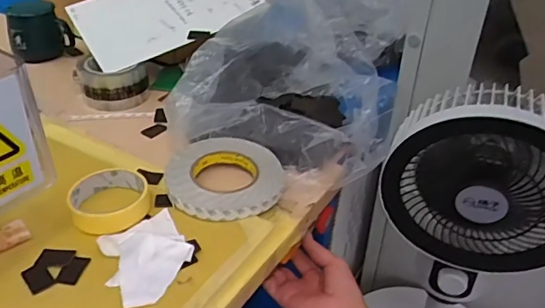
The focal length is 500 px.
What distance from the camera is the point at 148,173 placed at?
623mm

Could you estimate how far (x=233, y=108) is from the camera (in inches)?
26.09

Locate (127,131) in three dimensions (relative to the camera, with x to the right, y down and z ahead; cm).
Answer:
(-21.0, -3.2, 72.4)

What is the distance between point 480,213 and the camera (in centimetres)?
54.2

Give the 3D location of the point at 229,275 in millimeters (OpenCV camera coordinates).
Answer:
(-43, 121, 496)

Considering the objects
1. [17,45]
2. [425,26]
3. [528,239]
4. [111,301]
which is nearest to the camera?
[111,301]

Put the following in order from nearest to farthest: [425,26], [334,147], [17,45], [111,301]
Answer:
[111,301], [334,147], [425,26], [17,45]

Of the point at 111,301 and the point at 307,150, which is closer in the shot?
the point at 111,301

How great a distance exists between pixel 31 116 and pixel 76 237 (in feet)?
0.604

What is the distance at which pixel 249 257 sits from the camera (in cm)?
51.6

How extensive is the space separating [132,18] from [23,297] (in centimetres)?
53.0

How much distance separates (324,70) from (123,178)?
12.72 inches

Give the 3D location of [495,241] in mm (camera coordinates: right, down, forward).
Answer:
(253, 98, 564)

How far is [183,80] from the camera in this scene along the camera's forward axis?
637 millimetres

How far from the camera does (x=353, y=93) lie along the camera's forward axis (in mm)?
730

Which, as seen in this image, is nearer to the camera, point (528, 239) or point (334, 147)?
point (528, 239)

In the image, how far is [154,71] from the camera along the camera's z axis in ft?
2.825

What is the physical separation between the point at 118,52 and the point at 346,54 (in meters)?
0.368

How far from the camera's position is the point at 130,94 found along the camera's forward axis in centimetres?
76.4

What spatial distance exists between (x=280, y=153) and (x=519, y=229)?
0.954 feet

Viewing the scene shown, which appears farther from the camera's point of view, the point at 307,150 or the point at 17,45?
the point at 17,45

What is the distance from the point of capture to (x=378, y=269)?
1.005m

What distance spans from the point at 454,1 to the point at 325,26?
176 millimetres
